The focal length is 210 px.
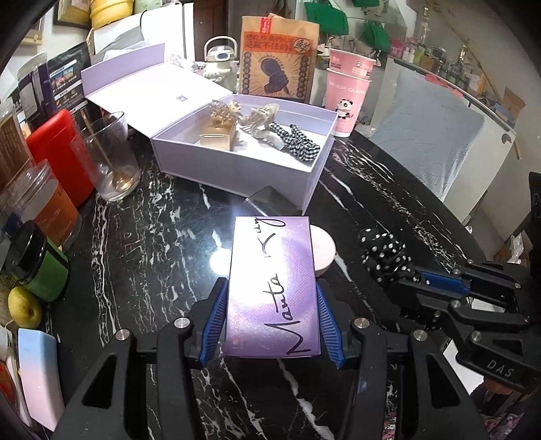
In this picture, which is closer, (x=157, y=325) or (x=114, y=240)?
(x=157, y=325)

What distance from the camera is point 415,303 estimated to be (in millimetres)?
99

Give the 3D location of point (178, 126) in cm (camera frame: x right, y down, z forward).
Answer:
(-14.0, -15.6, 26.8)

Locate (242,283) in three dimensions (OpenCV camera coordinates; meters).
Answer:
(-0.015, 0.030, 0.112)

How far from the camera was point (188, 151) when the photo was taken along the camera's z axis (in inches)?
8.93

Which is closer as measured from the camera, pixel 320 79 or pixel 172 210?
pixel 172 210

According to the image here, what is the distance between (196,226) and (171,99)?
0.817 ft

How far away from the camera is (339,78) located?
10.79 inches

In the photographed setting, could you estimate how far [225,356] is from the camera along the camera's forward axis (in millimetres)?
138

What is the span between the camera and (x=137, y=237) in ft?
0.665

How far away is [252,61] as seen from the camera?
312 mm

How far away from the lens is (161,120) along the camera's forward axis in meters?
0.252

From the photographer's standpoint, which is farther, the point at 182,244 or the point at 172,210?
the point at 172,210

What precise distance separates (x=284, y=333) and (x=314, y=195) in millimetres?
192

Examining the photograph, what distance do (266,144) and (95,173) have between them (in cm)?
26.6

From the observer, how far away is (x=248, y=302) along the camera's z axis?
0.105 meters

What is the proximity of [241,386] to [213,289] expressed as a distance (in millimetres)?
90

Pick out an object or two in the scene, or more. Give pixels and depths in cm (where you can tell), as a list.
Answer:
- purple card box (274, 288): 11.0 cm
- open box (236, 169): 22.1 cm
- black-and-white check band (300, 144)
- gold carton (217, 139): 27.2 cm
